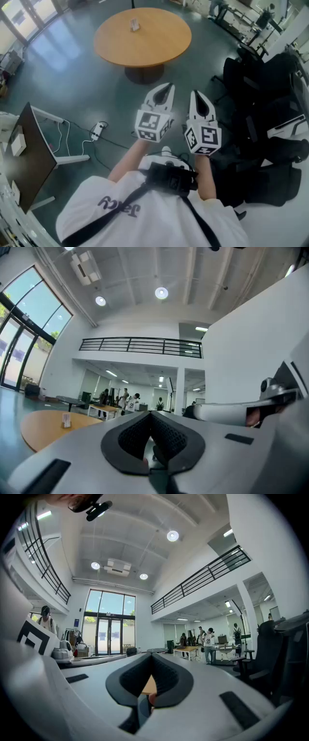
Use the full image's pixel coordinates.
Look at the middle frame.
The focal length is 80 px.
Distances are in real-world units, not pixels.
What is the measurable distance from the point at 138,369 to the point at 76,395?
3.834 meters

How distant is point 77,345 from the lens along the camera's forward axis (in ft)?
11.066

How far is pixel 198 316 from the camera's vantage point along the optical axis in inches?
140.71

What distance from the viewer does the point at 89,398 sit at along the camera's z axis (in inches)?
162.54

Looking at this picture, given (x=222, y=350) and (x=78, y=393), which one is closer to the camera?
(x=222, y=350)

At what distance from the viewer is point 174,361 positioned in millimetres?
2846

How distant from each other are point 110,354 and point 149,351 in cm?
156.4

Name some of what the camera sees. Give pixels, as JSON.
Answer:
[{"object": "table", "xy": [40, 429]}]

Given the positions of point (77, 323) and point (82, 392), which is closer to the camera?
point (77, 323)

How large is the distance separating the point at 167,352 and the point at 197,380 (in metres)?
2.656

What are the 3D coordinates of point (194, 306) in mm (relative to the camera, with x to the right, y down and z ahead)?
(2148, -3348, 3711)

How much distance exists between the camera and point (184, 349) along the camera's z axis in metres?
3.291

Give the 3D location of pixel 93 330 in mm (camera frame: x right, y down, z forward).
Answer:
(-3473, -2280, 3944)

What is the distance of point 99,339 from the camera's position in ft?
11.924

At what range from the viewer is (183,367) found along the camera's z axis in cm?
276.9

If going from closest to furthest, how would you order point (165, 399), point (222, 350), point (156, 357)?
point (222, 350) < point (156, 357) < point (165, 399)

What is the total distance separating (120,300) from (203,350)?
4.755 m

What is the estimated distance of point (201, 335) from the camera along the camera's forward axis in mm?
4312
